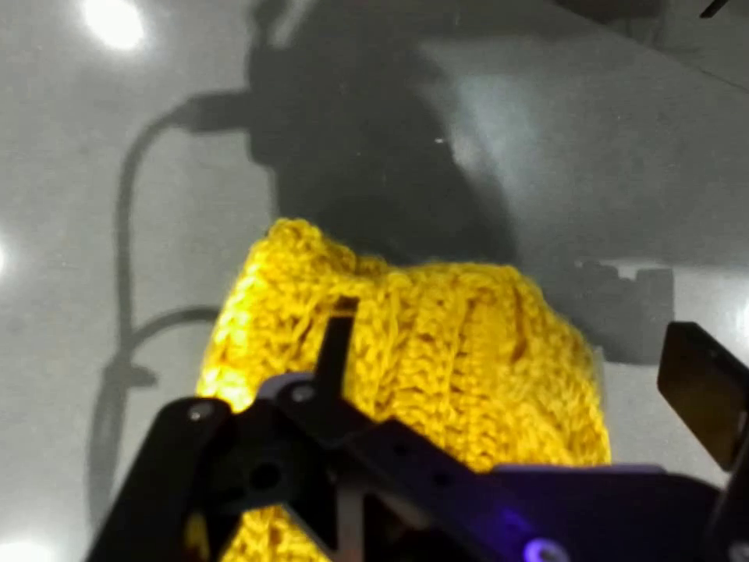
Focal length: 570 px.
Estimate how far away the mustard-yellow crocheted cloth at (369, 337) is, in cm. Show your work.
Real size ~ 12.8 cm
Edge pixels: (225, 301), (598, 395)
Size in the image = sqrt((598 - 225)**2 + (395 - 301)**2) = 385 px
Depth = focal length * real size / size in the image = 570 * 12.8 / 385 = 19.0 cm
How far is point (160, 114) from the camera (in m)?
0.237
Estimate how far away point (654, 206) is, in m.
0.234
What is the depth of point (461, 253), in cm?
23.3
